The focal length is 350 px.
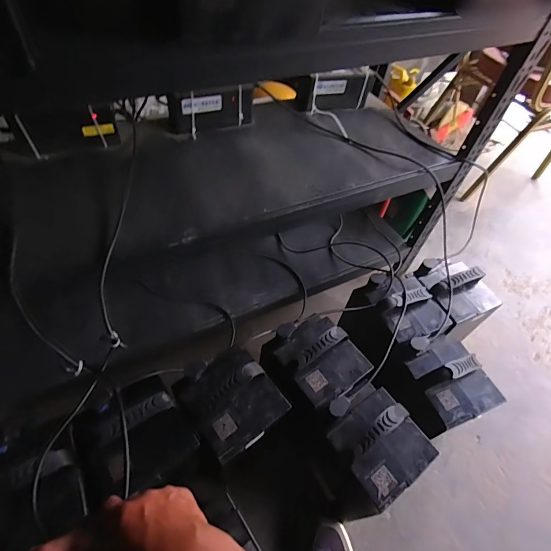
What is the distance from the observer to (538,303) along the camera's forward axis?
45.50 inches

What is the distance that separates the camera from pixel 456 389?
26.59 inches

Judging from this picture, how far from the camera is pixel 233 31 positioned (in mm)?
341

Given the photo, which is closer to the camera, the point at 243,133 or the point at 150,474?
the point at 150,474

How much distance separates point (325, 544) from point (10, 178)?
87.4cm

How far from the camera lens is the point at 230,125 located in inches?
30.47

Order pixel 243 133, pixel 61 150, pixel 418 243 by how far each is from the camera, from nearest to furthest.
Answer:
1. pixel 61 150
2. pixel 243 133
3. pixel 418 243

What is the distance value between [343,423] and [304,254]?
474 millimetres

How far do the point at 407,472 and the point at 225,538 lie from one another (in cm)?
37.4

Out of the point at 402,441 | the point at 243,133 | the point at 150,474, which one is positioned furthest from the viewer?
the point at 243,133

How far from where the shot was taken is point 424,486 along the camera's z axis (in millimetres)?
801

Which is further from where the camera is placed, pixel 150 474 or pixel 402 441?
pixel 402 441

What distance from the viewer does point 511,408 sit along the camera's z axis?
2.974ft

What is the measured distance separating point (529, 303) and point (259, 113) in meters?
1.07

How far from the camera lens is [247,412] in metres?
0.61

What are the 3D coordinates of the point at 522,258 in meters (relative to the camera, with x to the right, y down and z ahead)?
(0.914, -0.065, 1.279)

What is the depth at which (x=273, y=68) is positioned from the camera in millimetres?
393

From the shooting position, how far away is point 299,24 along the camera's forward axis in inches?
14.06

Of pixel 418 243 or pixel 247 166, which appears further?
pixel 418 243

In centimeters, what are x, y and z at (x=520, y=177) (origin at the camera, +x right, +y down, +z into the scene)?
(107.4, -42.7, 151.1)

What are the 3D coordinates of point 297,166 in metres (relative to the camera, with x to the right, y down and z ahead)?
(0.046, -0.228, 0.724)

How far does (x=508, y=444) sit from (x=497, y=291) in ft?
1.68

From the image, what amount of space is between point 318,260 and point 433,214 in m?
0.33
